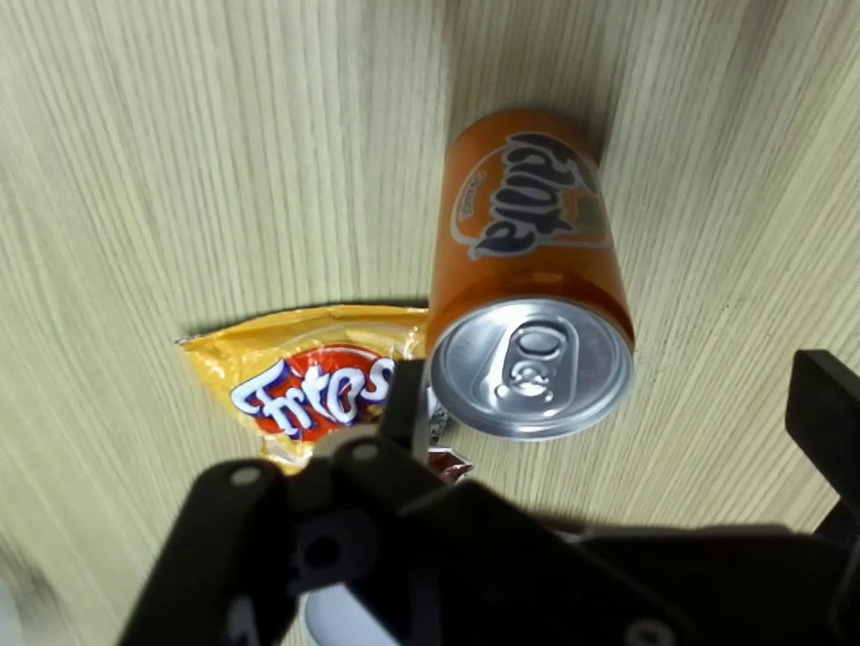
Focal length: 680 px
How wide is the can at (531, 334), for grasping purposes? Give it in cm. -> 5.2 centimetres
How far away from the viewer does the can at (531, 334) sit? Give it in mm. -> 172 millimetres
